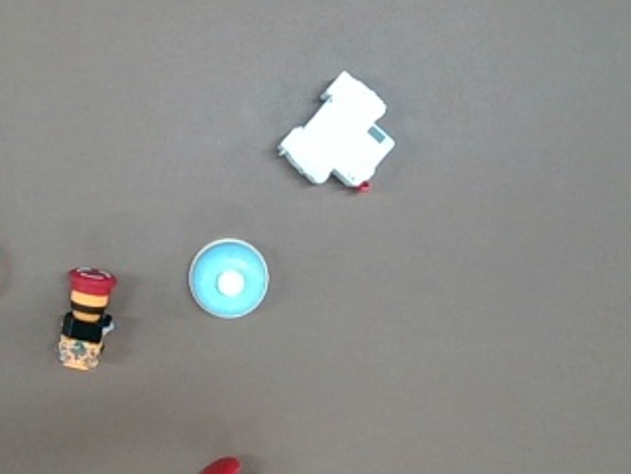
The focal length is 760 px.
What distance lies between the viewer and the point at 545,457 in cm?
66.7

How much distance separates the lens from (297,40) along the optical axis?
615mm

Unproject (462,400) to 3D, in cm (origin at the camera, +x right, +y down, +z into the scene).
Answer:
(12.3, 13.8, 65.4)

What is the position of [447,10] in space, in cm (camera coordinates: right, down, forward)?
(10.1, -17.6, 63.0)

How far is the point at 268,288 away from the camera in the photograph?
0.626 meters

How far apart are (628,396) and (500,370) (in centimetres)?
11.2

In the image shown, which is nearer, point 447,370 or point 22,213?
point 22,213

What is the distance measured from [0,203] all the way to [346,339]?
0.998ft

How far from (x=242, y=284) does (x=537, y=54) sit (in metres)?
0.297

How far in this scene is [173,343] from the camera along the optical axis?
2.027 feet

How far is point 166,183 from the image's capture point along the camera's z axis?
609mm

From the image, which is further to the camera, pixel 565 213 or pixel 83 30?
pixel 565 213

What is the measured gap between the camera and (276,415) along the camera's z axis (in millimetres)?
633

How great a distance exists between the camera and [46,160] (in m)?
0.593

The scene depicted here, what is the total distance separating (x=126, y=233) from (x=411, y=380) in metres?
0.267

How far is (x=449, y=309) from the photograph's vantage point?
25.49 inches

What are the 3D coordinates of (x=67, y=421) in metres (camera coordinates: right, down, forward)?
(-0.207, 0.155, 0.609)

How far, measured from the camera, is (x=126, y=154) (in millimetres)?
603

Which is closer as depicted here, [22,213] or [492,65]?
[22,213]

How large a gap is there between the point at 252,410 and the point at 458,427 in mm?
176

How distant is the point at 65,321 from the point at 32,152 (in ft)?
0.454
